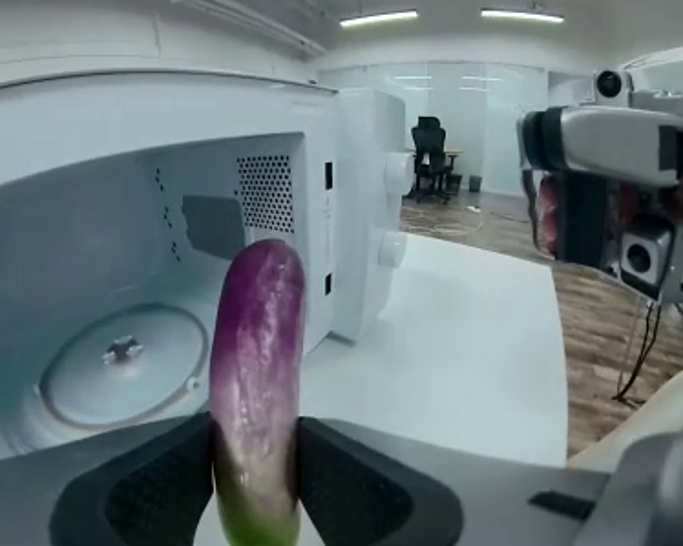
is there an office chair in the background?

yes, there's a black office chair in the background.

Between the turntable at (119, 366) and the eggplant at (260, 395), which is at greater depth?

The turntable.

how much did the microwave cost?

i can't tell what it cost from a photo.

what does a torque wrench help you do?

it helps you tighten a bolt or nut to a specific torque.

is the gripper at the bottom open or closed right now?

it's closed around a purple vegetable that looks like an eggplant.

